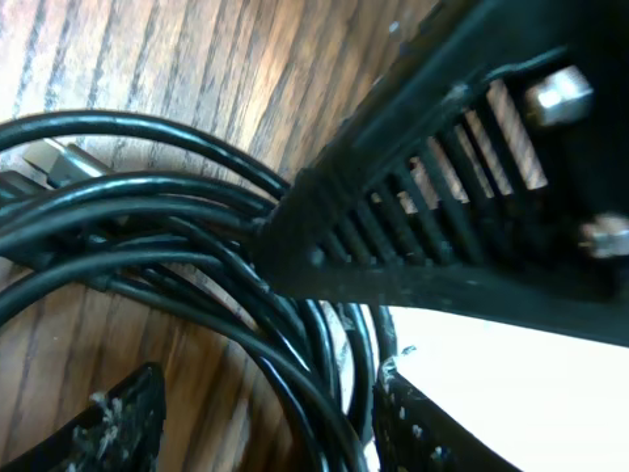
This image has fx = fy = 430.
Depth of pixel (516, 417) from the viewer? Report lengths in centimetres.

14.4 centimetres

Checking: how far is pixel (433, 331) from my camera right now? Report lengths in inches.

5.2 inches

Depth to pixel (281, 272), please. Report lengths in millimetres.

92 millimetres

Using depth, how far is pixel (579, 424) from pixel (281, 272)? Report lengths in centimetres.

12.8 centimetres

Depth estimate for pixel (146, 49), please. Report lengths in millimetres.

105 millimetres

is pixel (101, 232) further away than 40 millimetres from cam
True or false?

True

